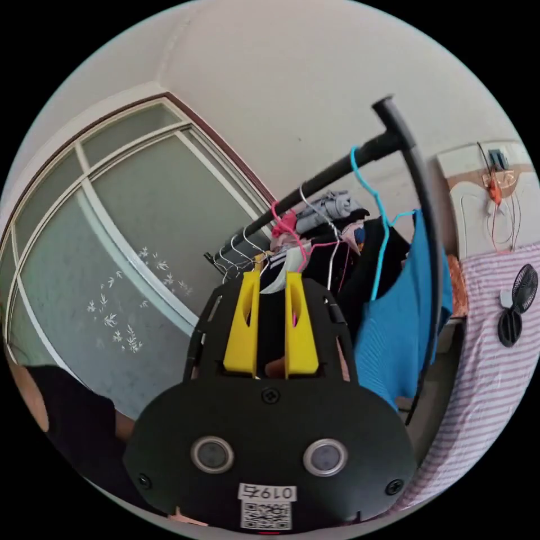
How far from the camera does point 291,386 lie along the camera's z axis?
0.153 ft

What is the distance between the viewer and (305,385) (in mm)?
47
